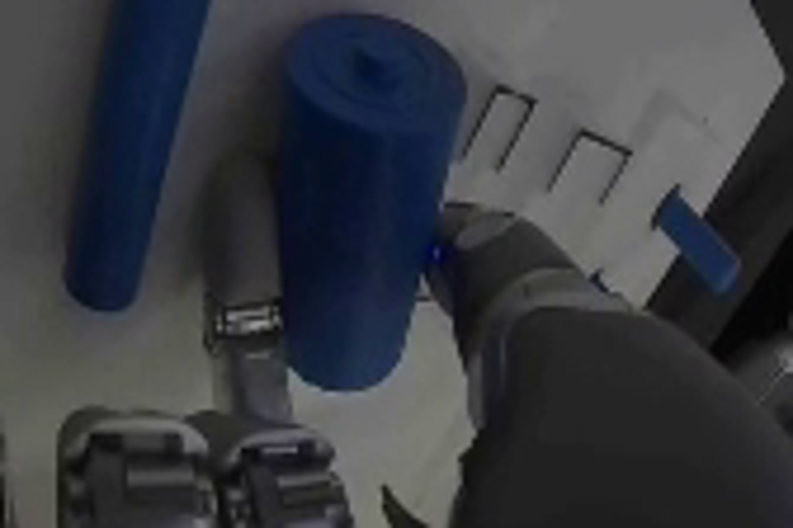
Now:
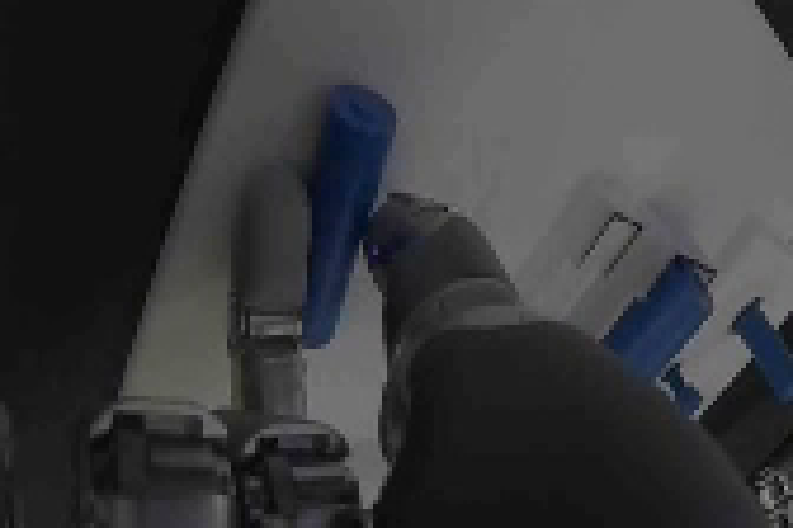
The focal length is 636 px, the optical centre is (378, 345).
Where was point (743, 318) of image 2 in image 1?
[664, 209]
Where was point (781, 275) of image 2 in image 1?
[698, 158]
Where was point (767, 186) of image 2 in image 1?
[675, 53]
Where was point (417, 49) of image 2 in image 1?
out of view
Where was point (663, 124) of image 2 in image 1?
out of view
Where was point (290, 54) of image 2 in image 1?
out of view
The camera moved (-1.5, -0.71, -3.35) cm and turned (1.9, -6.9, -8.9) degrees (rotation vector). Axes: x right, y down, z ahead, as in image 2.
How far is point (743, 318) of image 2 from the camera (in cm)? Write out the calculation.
Match in image 1: (664, 209)
Lens distortion: too large to triangulate
Depth by eye: about 28.9 cm
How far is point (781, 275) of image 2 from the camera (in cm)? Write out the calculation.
Match in image 1: (698, 158)
Lens distortion: too large to triangulate
Depth by eye: about 30.6 cm
